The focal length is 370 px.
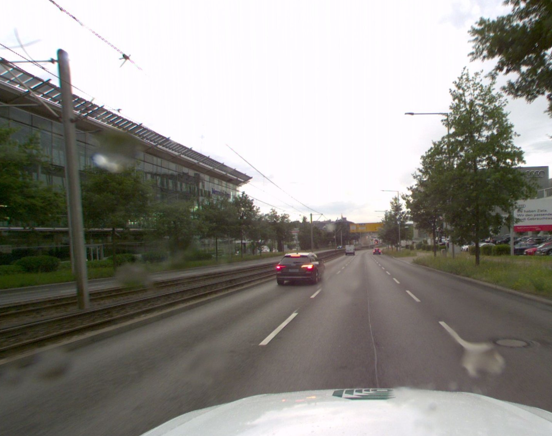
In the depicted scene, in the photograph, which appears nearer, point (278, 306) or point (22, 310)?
point (278, 306)

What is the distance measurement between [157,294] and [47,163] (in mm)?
16279

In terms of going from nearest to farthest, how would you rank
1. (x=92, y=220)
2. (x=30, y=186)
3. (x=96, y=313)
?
1. (x=96, y=313)
2. (x=30, y=186)
3. (x=92, y=220)

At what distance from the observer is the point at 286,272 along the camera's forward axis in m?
15.3

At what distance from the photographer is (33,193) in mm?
25976

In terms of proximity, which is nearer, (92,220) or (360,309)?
(360,309)

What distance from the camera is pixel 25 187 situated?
83.7ft

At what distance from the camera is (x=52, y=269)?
40.2m

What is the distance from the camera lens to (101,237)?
57.6m

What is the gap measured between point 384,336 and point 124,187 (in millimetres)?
33380

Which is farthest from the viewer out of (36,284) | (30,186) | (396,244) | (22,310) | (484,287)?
(396,244)

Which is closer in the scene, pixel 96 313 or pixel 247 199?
pixel 96 313

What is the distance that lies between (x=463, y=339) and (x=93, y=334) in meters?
6.31

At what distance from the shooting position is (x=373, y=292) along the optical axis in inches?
499

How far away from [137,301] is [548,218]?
40.9 meters

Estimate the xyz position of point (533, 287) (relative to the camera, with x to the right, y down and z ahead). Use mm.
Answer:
(7932, 2073, 9948)

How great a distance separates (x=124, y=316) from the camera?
9.81 metres

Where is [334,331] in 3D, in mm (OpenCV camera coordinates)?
(1134, 2099, 6795)

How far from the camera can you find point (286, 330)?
7.12 m

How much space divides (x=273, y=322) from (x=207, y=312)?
7.83 feet

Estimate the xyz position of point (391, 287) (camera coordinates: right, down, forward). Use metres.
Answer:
(4.56, 2.69, 13.86)

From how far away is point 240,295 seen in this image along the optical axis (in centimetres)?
1298

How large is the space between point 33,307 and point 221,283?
25.2ft
